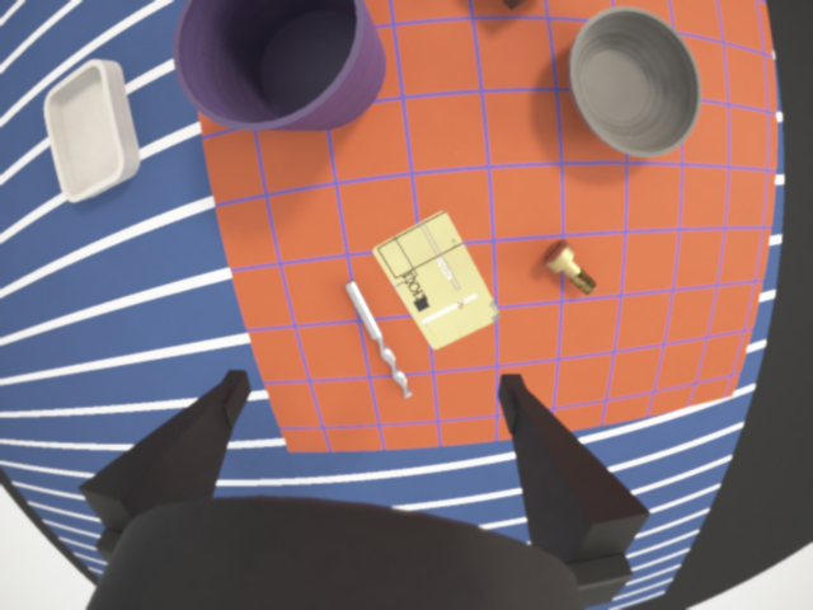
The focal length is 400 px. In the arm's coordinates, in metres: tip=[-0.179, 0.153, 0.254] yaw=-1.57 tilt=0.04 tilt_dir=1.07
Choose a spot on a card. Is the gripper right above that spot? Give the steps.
Card: at (437, 280)
Spot straight below the gripper: (397, 245)
Error right in the picture ≈ 0.027 m
Error up in the picture ≈ -0.023 m
Picture right, in the arm's axes = (cos(yaw), sin(yaw)) = (cos(-1.57), sin(-1.57)) = (0.001, -1.000)
Picture up, in the arm's axes = (-sin(yaw), cos(yaw)) = (1.000, 0.001)
Move = error right × picture right + error up × picture up = 0.027 × (0.001, -1.000) + (-0.023) × (1.000, 0.001) = (-0.023, -0.027) m
New position = tip + move = (-0.179, 0.153) + (-0.023, -0.027) = (-0.202, 0.126) m
Distance to move = √((-0.023)² + (-0.027)²) = 0.035 m
Lined up (within 0.02 m)? 0.035 ≥ 0.02, so no
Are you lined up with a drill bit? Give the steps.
Drill bit: at (375, 332)
Spot straight below the gripper: (397, 245)
Error right in the picture ≈ -0.015 m
Error up in the picture ≈ -0.059 m
Picture right, in the arm's axes = (cos(yaw), sin(yaw)) = (cos(-1.57), sin(-1.57)) = (0.001, -1.000)
Picture up, in the arm's axes = (-sin(yaw), cos(yaw)) = (1.000, 0.001)
Move = error right × picture right + error up × picture up = -0.015 × (0.001, -1.000) + (-0.059) × (1.000, 0.001) = (-0.059, 0.015) m
New position = tip + move = (-0.179, 0.153) + (-0.059, 0.015) = (-0.238, 0.168) m
Distance to move = √((-0.059)² + 0.015²) = 0.061 m
Lined up (within 0.02 m)? 0.061 ≥ 0.02, so no
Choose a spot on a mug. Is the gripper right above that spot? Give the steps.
Mug: at (278, 62)
Spot straight below the gripper: (397, 245)
Error right in the picture ≈ -0.072 m
Error up in the picture ≈ 0.121 m
Picture right, in the arm's axes = (cos(yaw), sin(yaw)) = (cos(-1.57), sin(-1.57)) = (0.001, -1.000)
Picture up, in the arm's axes = (-sin(yaw), cos(yaw)) = (1.000, 0.001)
Move = error right × picture right + error up × picture up = -0.072 × (0.001, -1.000) + 0.121 × (1.000, 0.001) = (0.121, 0.072) m
New position = tip + move = (-0.179, 0.153) + (0.121, 0.072) = (-0.058, 0.225) m
Distance to move = √(0.121² + 0.072²) = 0.141 m
Lined up (within 0.02 m)? 0.141 ≥ 0.02, so no
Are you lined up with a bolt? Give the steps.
Bolt: at (564, 262)
Spot straight below the gripper: (397, 245)
Error right in the picture ≈ 0.105 m
Error up in the picture ≈ -0.001 m
Picture right, in the arm's axes = (cos(yaw), sin(yaw)) = (cos(-1.57), sin(-1.57)) = (0.001, -1.000)
Picture up, in the arm's axes = (-sin(yaw), cos(yaw)) = (1.000, 0.001)
Move = error right × picture right + error up × picture up = 0.105 × (0.001, -1.000) + (-0.001) × (1.000, 0.001) = (-0.001, -0.105) m
New position = tip + move = (-0.179, 0.153) + (-0.001, -0.105) = (-0.180, 0.048) m
Distance to move = √((-0.001)² + (-0.105)²) = 0.105 m
Lined up (within 0.02 m)? 0.105 ≥ 0.02, so no
